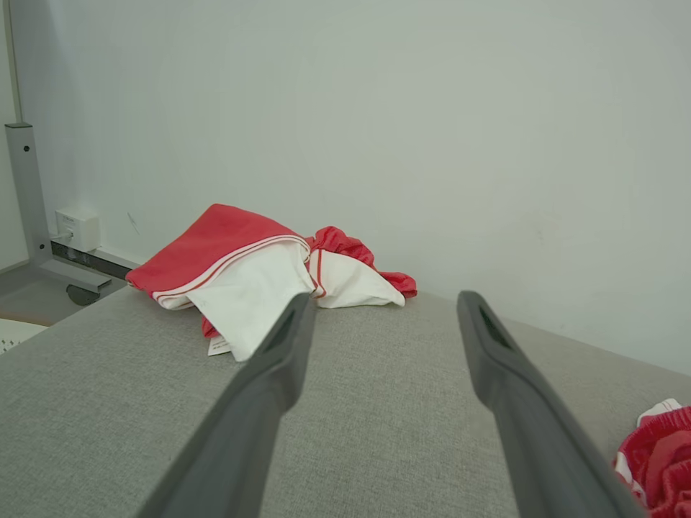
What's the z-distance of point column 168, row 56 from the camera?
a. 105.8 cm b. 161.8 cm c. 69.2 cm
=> c.
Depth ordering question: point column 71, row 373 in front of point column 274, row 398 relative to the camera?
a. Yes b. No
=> b.
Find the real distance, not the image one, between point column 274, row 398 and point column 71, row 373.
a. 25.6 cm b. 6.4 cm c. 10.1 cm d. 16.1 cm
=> a.
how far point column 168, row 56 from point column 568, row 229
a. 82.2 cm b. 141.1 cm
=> a.
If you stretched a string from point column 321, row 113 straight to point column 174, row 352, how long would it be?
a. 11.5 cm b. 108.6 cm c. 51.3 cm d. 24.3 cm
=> c.
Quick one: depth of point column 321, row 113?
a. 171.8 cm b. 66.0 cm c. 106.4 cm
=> b.
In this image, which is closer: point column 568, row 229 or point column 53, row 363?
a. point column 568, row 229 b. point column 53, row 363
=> b.
